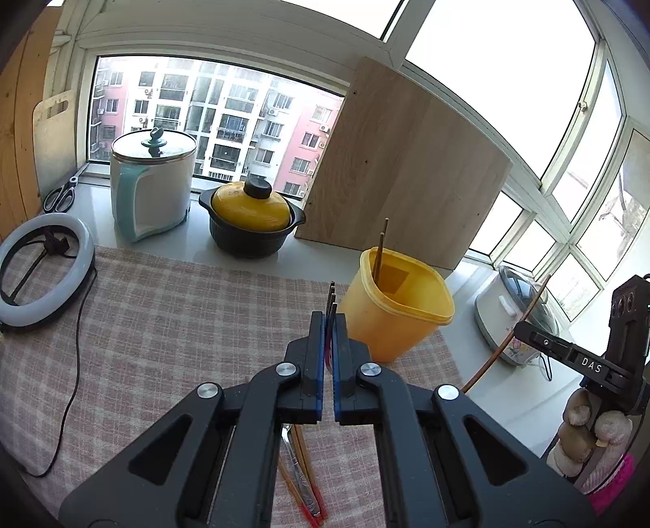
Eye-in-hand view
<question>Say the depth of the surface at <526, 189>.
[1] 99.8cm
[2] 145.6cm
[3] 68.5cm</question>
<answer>3</answer>
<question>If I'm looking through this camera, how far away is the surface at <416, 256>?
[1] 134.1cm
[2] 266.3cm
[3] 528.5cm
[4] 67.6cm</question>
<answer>4</answer>
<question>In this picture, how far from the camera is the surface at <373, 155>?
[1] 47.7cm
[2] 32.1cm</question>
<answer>1</answer>
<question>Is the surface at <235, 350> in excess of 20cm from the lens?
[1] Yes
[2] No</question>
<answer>1</answer>
